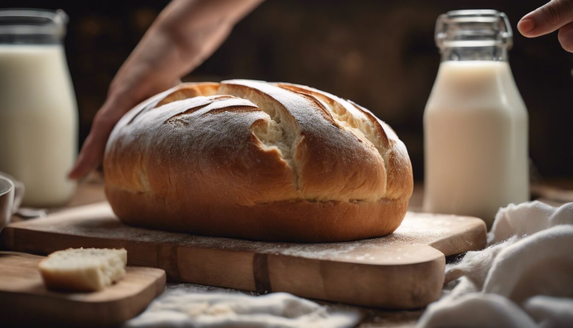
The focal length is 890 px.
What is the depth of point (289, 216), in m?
0.714
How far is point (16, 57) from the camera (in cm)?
102.0
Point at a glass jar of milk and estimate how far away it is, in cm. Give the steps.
Location: (475, 121)
Edges: (475, 10), (475, 215)
Apparent size = 215 - 10 = 205 px
Real size ≈ 19.9 cm
Depth = focal length * real size / apparent size = 890 * 19.9 / 205 = 86.4 cm
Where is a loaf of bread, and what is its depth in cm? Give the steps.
Location: (257, 165)
Edges: (106, 156), (411, 174)
Apparent size = sqrt((411 - 106)^2 + (174 - 156)^2) = 306 px
Real size ≈ 25.1 cm
Depth = focal length * real size / apparent size = 890 * 25.1 / 306 = 73.0 cm
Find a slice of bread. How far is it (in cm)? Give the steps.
Location: (82, 269)
Edges: (40, 273), (126, 263)
Apparent size = sqrt((126 - 40)^2 + (273 - 263)^2) = 87 px
Real size ≈ 6.3 cm
Depth = focal length * real size / apparent size = 890 * 6.3 / 87 = 64.4 cm
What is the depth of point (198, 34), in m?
1.035
